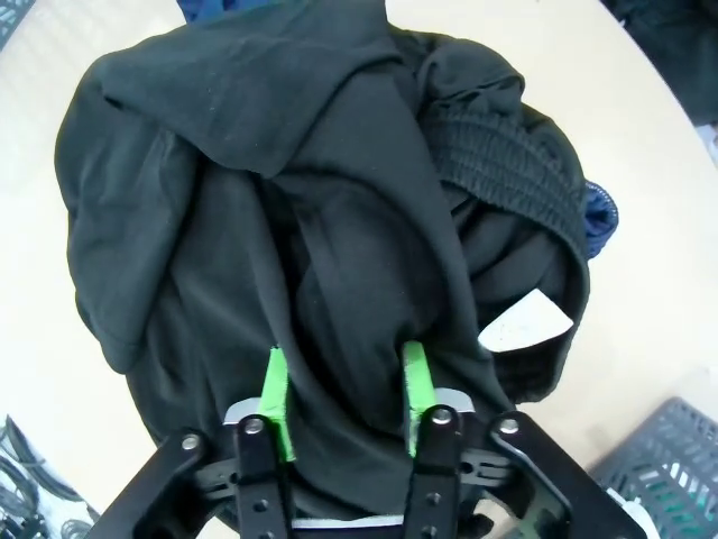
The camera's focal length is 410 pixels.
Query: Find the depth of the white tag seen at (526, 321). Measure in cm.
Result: I'd say 14.0 cm.
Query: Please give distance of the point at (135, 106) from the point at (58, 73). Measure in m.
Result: Straight line: 0.191 m.
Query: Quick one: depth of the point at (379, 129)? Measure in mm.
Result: 119 mm or so.
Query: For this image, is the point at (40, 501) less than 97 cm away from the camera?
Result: yes
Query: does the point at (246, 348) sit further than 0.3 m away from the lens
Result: no
